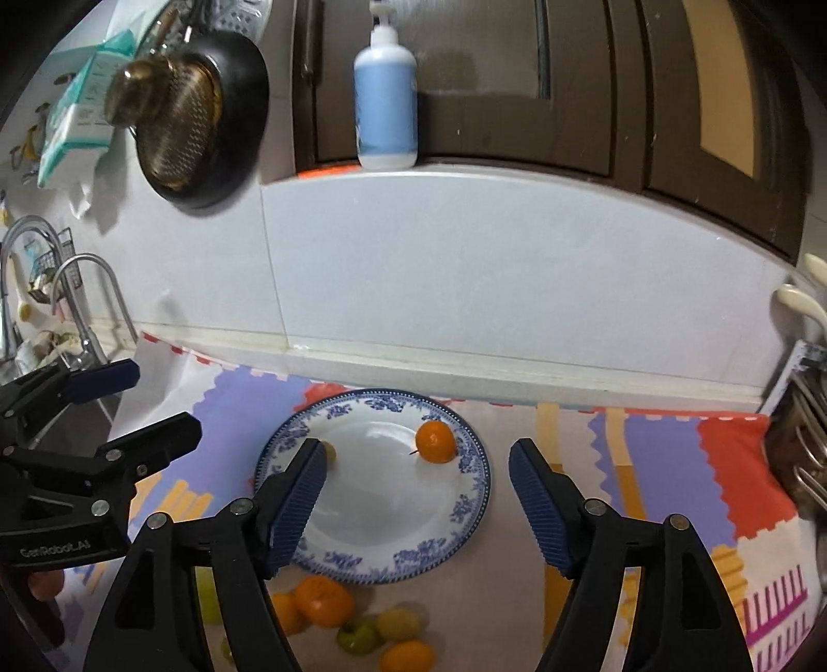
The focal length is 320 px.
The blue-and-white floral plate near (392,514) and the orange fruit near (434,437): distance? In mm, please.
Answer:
79 mm
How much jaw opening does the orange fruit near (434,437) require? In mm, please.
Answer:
37 mm
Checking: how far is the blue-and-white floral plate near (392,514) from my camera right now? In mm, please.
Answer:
248 mm
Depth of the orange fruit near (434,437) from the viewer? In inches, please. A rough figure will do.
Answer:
11 in
